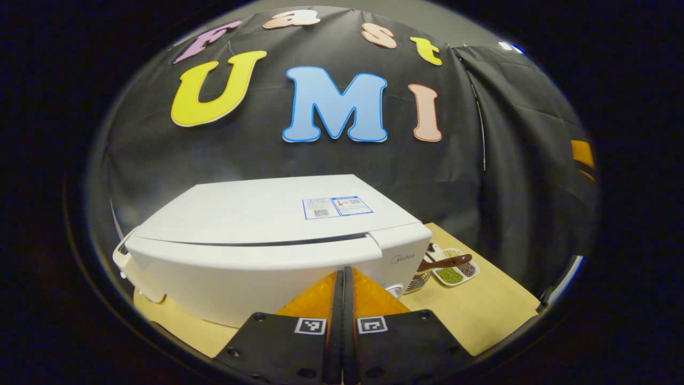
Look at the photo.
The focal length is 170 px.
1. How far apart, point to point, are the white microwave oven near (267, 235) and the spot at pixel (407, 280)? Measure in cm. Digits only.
21.0
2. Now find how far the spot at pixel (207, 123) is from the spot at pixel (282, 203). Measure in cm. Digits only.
45.2
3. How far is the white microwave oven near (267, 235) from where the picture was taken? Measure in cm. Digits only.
16.5
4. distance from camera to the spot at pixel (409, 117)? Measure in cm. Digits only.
58.4
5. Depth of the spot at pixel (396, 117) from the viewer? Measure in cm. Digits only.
57.0
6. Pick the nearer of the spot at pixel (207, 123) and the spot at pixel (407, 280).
spot at pixel (407, 280)
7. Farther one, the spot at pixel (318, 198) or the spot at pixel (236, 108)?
spot at pixel (236, 108)
